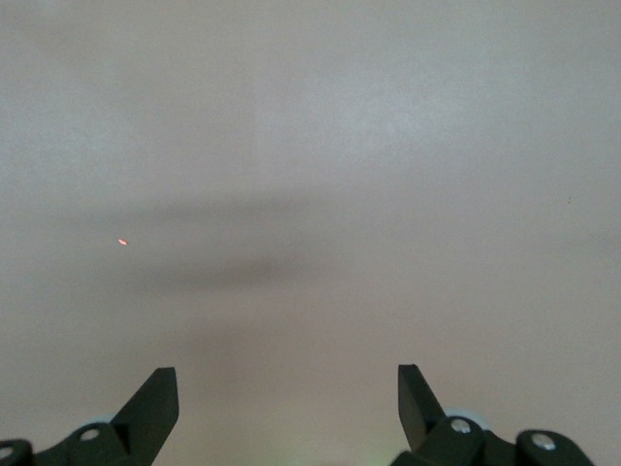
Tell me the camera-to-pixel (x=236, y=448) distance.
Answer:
about 684 mm
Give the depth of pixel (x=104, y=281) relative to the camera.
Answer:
about 619 mm
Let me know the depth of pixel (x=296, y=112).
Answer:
about 547 mm
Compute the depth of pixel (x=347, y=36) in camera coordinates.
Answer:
about 520 mm
